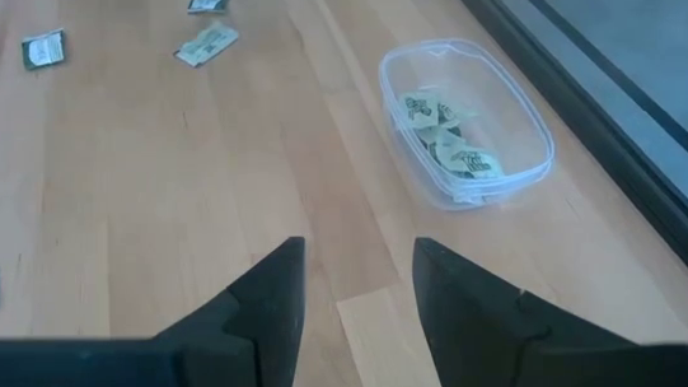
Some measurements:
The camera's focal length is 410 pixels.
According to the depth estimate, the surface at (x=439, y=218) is 30.1 cm from the camera.
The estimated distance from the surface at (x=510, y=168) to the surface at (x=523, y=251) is 6.9 cm.
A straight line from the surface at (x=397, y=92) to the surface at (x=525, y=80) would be 12.5 cm long.
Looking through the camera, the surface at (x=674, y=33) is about 207.8 cm away.
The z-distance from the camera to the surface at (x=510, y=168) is 32.4 cm.
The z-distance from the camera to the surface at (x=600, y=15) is 213.6 cm.
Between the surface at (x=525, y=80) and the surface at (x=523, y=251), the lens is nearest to the surface at (x=523, y=251).
